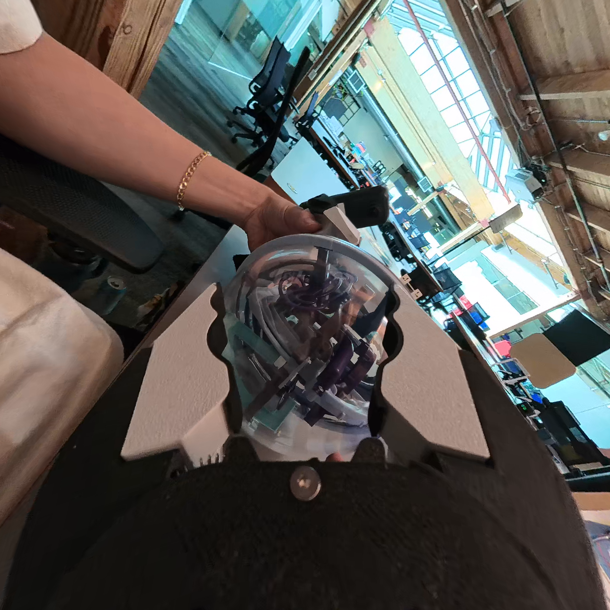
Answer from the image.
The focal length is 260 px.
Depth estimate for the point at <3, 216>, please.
0.63 m
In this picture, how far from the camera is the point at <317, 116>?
4.22 m
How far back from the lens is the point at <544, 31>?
3.34 m
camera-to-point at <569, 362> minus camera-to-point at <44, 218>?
1.29 m
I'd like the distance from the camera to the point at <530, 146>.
4.52 m
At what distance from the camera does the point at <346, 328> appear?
0.15 m
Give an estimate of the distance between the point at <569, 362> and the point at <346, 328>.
2.09 m
